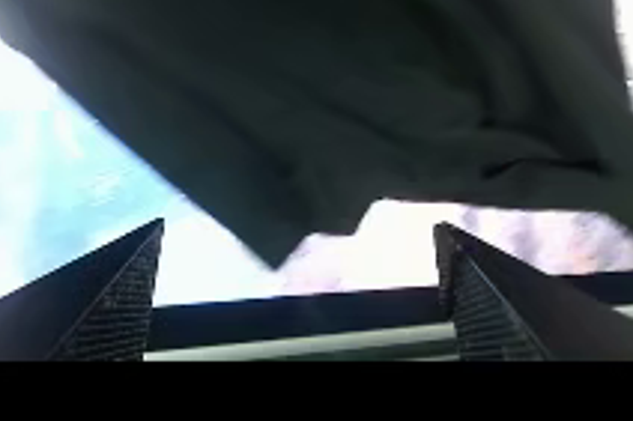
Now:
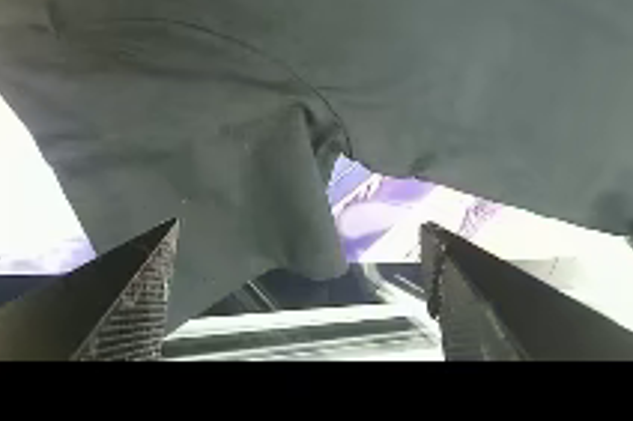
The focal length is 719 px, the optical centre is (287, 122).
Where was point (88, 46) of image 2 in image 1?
out of view
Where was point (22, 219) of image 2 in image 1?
out of view
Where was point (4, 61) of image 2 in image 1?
out of view
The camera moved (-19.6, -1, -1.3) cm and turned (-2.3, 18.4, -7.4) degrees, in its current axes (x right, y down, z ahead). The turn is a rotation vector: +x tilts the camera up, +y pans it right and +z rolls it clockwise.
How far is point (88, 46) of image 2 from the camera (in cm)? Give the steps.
Match in image 1: out of view, so can't triangulate
Depth ≈ 32.5 cm
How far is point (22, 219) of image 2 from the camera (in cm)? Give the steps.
Match in image 1: out of view, so can't triangulate
Depth ≈ 34.3 cm
